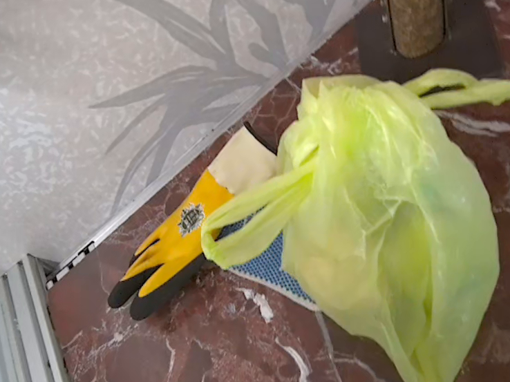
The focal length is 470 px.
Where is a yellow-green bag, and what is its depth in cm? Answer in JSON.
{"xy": [377, 202], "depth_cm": 33.6}
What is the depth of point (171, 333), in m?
0.524
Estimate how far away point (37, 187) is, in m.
0.620
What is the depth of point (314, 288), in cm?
40.7
